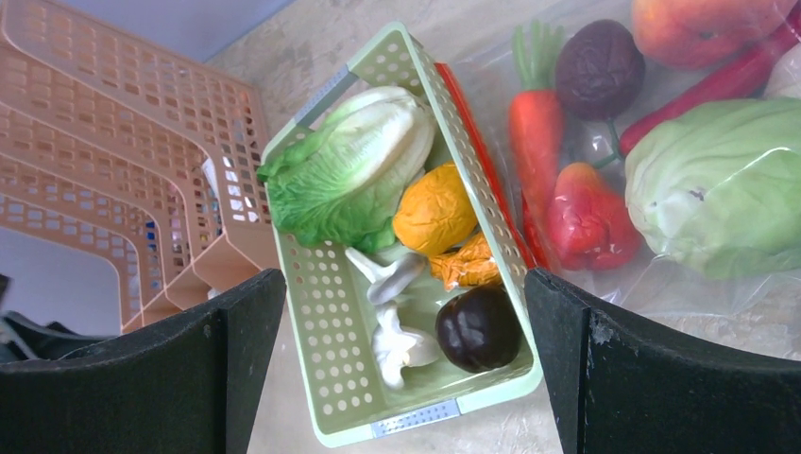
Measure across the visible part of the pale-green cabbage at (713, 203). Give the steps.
True span ≈ 8.6 cm
Edges: (713, 102), (713, 277)
Span in pixels = 277 − 102 = 175 px
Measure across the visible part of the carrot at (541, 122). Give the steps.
True span ≈ 4.0 cm
Edges: (508, 122), (564, 122)
Span in pixels = 564 − 508 = 56 px
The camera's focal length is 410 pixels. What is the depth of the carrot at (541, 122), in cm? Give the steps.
Distance from the camera = focal length × true span ÷ span in pixels = 410 × 4.0 ÷ 56 = 29.3 cm
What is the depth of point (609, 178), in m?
0.268
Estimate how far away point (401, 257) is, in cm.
37.6
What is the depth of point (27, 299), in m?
0.649
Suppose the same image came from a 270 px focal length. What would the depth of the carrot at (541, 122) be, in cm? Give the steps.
Distance from the camera = focal length × true span ÷ span in pixels = 270 × 4.0 ÷ 56 = 19.3 cm
